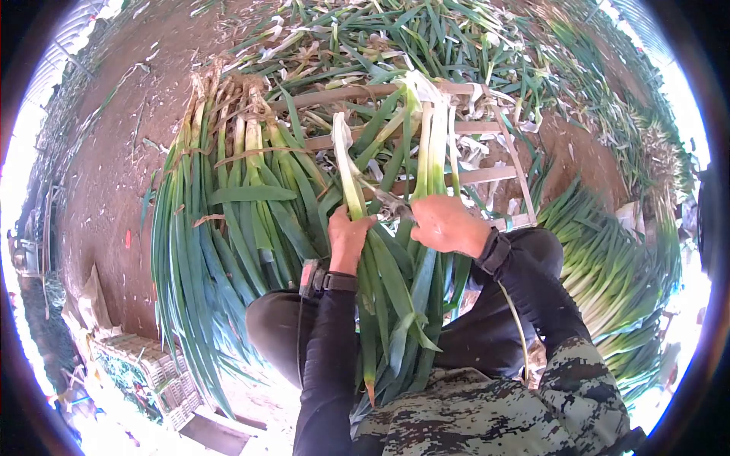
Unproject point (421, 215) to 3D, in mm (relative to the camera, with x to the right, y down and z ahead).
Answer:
(97, -10, 362)

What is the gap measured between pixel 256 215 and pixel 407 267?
37.1 centimetres

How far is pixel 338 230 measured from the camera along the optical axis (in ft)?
1.379

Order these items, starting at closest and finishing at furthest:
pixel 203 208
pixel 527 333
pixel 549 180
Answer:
pixel 527 333, pixel 203 208, pixel 549 180

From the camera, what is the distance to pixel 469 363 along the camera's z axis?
0.390 meters

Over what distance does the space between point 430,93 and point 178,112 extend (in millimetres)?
1413

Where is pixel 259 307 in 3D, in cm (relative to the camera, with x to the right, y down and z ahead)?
(-17.1, 14.5, 35.1)

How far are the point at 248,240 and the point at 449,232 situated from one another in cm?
43.0

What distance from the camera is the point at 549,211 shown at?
2.901ft

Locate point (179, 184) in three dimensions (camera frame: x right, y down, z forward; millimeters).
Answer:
(-432, -90, 431)

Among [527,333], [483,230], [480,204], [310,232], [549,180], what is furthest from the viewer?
[549,180]

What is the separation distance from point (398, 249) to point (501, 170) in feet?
1.529

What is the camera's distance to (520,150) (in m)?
0.948

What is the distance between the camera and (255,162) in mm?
547

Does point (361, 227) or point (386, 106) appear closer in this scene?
point (361, 227)

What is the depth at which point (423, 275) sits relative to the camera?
420mm

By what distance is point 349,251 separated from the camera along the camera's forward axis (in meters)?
0.395

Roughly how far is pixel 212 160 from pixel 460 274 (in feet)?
2.487

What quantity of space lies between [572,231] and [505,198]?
41.0 centimetres

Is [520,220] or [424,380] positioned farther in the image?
[520,220]

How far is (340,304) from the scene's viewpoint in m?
0.361

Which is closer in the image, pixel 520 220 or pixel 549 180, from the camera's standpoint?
pixel 520 220

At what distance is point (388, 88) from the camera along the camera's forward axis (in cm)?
70.7
